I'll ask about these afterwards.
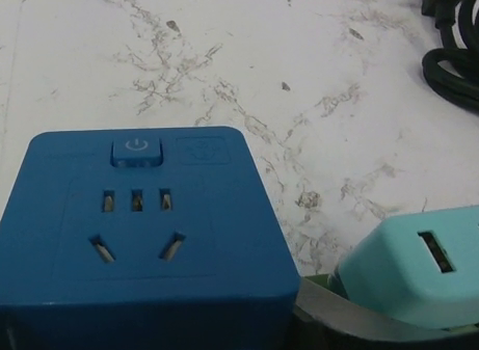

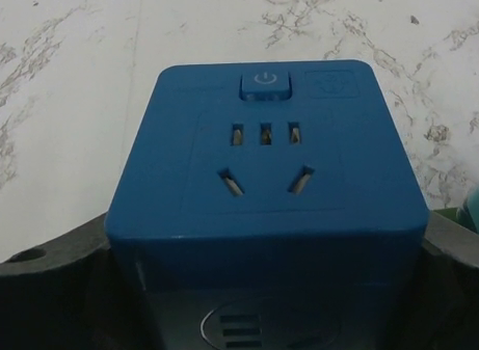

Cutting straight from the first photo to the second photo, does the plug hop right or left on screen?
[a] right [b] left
a
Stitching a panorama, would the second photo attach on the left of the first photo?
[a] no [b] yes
b
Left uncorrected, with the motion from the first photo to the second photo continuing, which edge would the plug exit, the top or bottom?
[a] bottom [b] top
b
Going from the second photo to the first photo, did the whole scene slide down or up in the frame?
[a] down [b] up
a
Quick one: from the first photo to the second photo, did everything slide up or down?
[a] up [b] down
a
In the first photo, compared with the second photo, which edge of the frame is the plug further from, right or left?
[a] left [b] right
b
